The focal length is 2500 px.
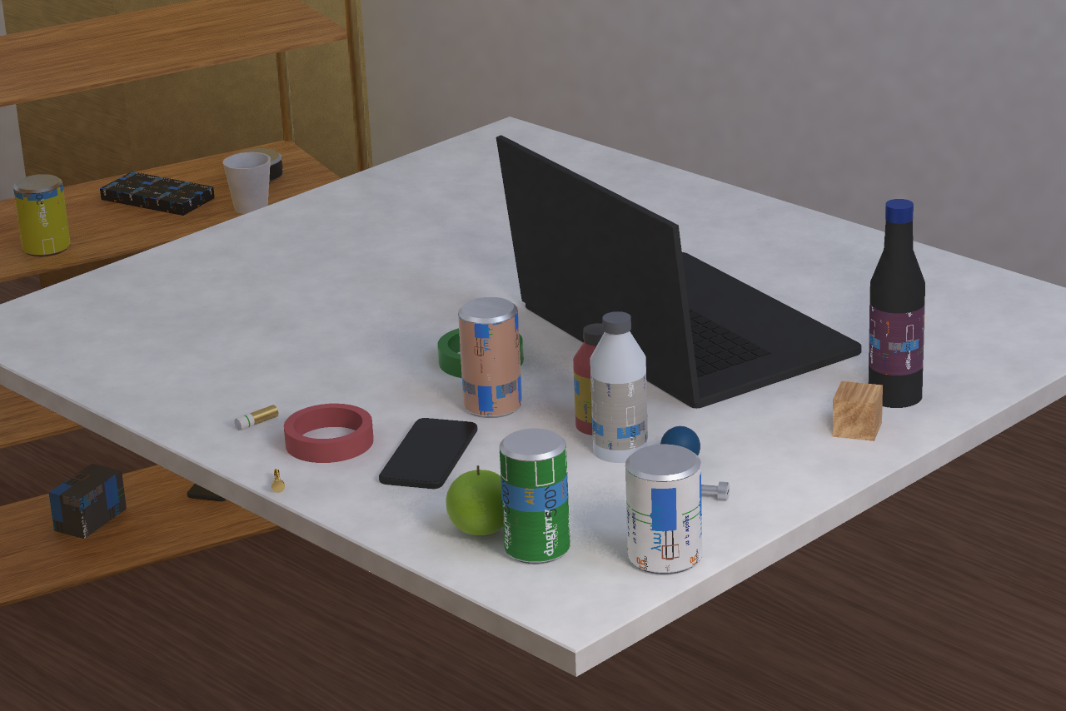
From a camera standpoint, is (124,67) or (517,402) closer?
(517,402)

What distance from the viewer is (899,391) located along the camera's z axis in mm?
2757

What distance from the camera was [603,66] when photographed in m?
4.900

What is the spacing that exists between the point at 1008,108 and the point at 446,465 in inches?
91.50

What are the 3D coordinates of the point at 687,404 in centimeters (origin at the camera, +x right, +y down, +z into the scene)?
(17.3, 5.4, 279.0)

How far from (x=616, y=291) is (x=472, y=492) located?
16.40 inches

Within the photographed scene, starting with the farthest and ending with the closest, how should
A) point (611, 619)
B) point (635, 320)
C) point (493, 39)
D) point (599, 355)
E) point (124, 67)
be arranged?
1. point (493, 39)
2. point (124, 67)
3. point (635, 320)
4. point (599, 355)
5. point (611, 619)

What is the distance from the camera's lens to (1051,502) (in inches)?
162.81

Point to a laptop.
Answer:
[641, 275]

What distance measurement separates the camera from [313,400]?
9.329 feet

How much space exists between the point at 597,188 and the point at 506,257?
1.425 feet

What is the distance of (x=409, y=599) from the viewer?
3938mm

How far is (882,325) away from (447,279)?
0.644m

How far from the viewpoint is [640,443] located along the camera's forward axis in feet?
8.776

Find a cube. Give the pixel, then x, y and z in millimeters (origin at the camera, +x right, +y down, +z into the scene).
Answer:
[857, 410], at (349, 60, 2687)

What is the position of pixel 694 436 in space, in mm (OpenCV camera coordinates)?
(172, 86, 2647)

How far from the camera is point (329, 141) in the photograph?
4.901 metres

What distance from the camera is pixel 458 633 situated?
383.9 centimetres

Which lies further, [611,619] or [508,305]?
[508,305]
